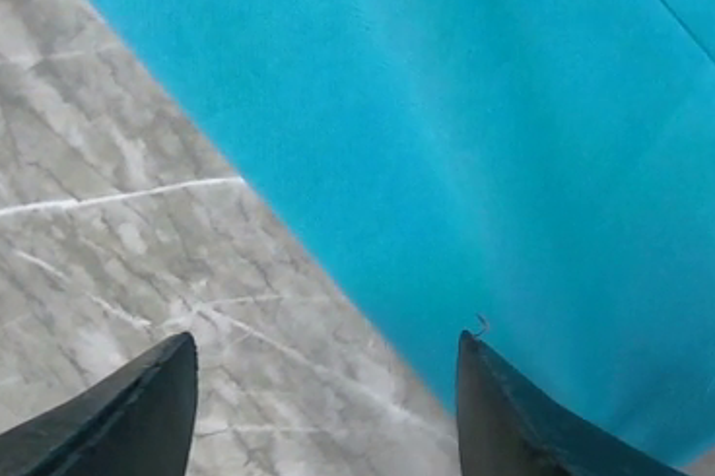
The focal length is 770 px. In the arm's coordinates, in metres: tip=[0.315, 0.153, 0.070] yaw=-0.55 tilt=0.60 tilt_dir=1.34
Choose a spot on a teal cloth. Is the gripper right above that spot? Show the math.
Teal cloth: at (581, 70)
Spot straight below the gripper: (377, 264)
Offset right in the image ≈ 0.048 m
Offset up in the image ≈ 0.050 m
Image right, in the arm's axes = (cos(yaw), sin(yaw)) = (cos(-0.55), sin(-0.55)) = (0.853, -0.523)
Image up, in the arm's axes = (-sin(yaw), cos(yaw)) = (0.523, 0.853)
Move = offset right * image right + offset up * image up = 0.048 * (0.853, -0.523) + 0.050 * (0.523, 0.853) = (0.067, 0.018) m
New position = tip + move = (0.315, 0.153) + (0.067, 0.018) = (0.382, 0.171) m
Length of the move = sqrt(0.067^2 + 0.018^2) = 0.069 m
Lined up (within 0.02 m)? 0.069 >= 0.02, so no
